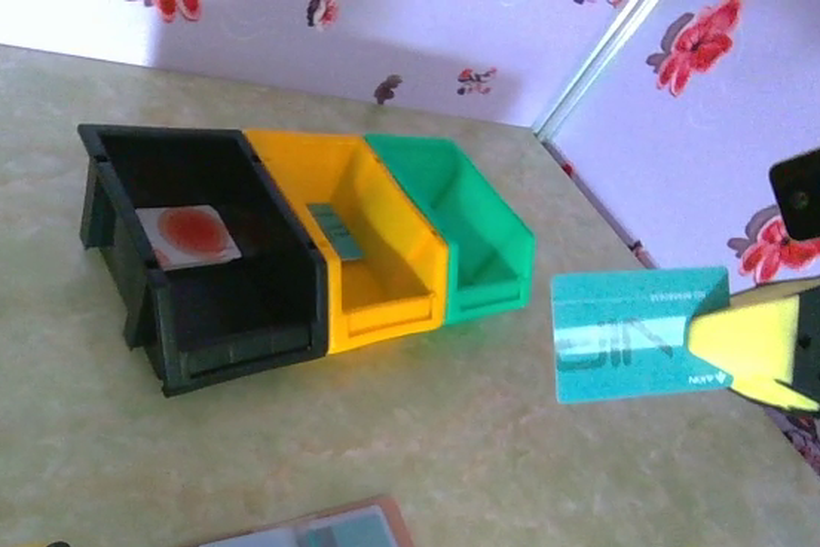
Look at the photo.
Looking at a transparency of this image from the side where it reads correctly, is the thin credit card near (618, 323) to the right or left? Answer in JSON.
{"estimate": "right"}

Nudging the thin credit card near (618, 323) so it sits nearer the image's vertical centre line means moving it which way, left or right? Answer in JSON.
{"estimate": "left"}

